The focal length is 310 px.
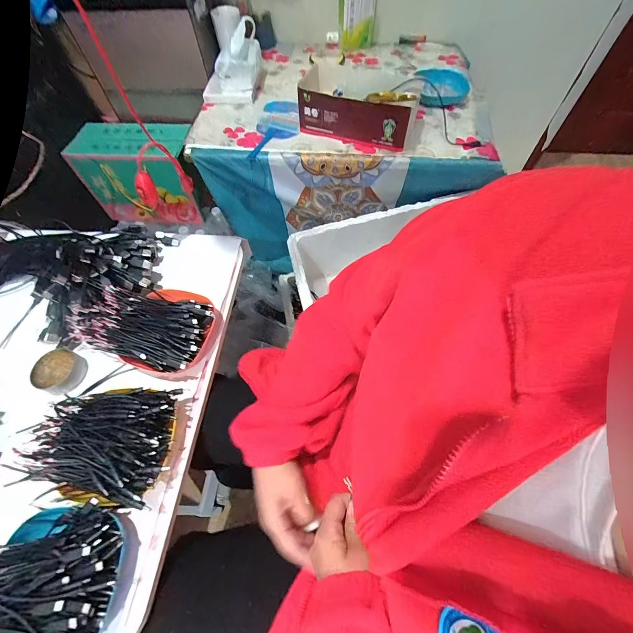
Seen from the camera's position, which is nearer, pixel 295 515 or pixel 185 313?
pixel 295 515

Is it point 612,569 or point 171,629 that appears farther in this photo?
point 171,629

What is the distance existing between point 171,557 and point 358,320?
1.368 feet

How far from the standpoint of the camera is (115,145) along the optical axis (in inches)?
33.31

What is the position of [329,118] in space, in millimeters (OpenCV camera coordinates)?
(29, -431, 672)

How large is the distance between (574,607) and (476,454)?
7.0 centimetres

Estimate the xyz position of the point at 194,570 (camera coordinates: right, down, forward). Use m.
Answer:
(-0.168, 0.349, 0.424)

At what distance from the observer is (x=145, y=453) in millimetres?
378

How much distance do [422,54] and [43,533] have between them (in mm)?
1296

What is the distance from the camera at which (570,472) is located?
0.160 metres

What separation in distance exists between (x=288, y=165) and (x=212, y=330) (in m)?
0.441

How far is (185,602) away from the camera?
1.272ft

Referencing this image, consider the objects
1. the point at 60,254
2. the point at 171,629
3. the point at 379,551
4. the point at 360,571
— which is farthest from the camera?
the point at 60,254

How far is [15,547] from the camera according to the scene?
1.112ft

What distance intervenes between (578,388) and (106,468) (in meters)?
0.443

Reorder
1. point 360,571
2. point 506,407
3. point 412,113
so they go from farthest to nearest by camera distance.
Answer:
point 412,113 → point 360,571 → point 506,407

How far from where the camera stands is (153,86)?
2.774 feet

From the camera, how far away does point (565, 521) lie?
6.13 inches

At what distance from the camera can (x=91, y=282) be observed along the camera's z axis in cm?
48.0

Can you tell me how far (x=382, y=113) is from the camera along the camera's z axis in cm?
63.0

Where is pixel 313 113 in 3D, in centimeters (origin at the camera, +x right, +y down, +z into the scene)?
(-0.8, -44.6, 68.0)

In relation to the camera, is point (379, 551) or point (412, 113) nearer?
point (379, 551)

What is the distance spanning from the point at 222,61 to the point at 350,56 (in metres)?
0.419
